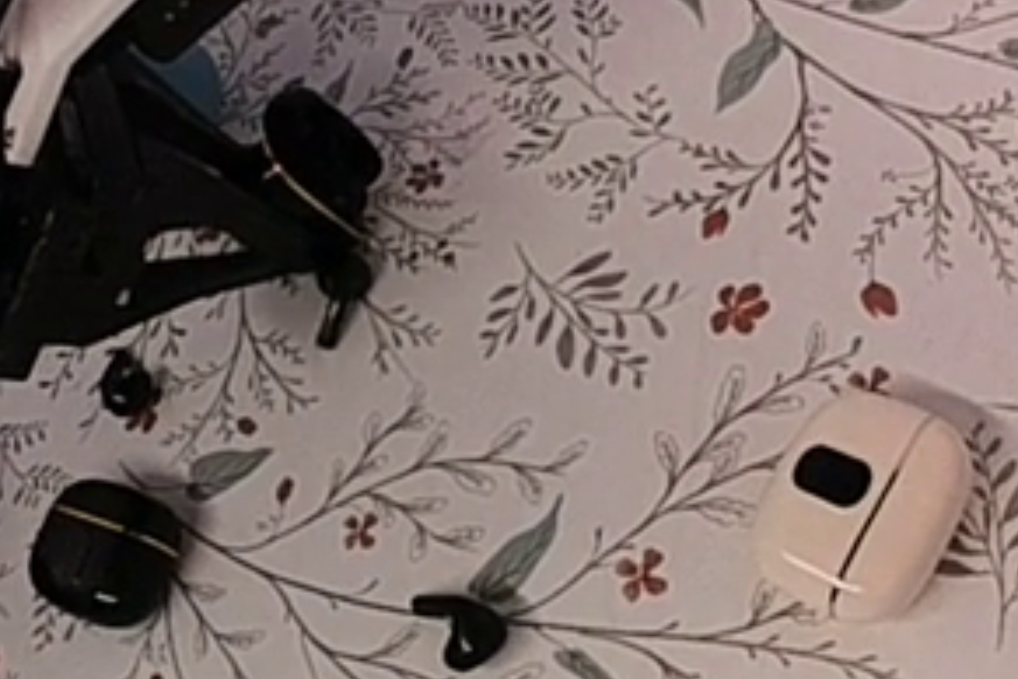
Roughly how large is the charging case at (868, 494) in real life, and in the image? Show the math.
True size: about 5.2 cm
Edges: (812, 607), (912, 407)
Apparent size = sqrt((912 - 812)^2 + (607 - 407)^2) = 224 px
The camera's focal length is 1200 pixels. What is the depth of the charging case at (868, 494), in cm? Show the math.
Depth = focal length * true size / apparent size = 1200 * 5.2 / 224 = 27.9 cm
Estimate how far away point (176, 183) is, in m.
0.323
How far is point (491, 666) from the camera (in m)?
0.302
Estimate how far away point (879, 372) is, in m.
0.295
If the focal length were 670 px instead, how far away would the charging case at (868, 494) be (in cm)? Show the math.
Depth = focal length * true size / apparent size = 670 * 5.2 / 224 = 15.6 cm
